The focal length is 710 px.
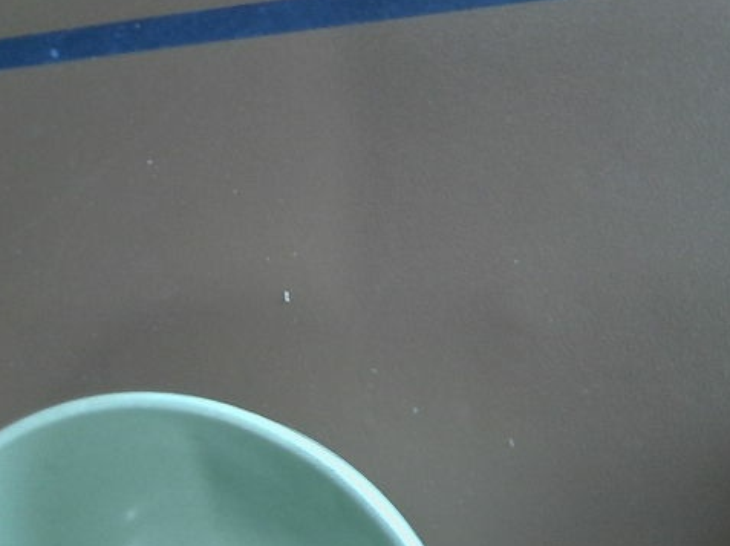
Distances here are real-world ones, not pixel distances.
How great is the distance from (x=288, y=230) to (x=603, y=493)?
4.20 inches

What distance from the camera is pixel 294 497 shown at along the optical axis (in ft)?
0.595

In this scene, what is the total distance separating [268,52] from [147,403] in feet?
0.336

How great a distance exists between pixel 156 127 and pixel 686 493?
0.173 metres

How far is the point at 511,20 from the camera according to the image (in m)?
0.190

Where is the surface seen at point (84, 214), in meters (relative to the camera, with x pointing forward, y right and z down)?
(0.212, -0.082, -0.017)

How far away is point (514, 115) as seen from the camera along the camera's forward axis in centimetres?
18.7

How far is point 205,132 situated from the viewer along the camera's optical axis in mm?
206

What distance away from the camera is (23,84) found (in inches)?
8.73

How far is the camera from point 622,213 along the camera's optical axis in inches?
6.99

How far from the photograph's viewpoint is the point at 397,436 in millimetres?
183

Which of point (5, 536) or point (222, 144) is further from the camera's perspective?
point (222, 144)

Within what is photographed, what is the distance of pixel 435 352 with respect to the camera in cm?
18.4

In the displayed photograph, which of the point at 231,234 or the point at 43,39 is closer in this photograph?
the point at 231,234

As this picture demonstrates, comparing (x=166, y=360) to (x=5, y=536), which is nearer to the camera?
(x=5, y=536)

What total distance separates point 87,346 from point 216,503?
0.201 ft

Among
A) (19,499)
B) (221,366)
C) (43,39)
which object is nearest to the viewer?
(19,499)

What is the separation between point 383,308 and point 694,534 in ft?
0.308

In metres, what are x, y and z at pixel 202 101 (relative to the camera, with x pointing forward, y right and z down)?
(0.207, -0.047, -0.049)

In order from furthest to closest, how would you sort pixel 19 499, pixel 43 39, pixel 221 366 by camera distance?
pixel 43 39 → pixel 221 366 → pixel 19 499

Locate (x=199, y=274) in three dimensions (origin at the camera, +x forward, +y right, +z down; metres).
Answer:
(0.201, -0.047, 0.001)

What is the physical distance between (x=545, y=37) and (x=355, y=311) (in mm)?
87

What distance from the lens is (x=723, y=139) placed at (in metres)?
0.174
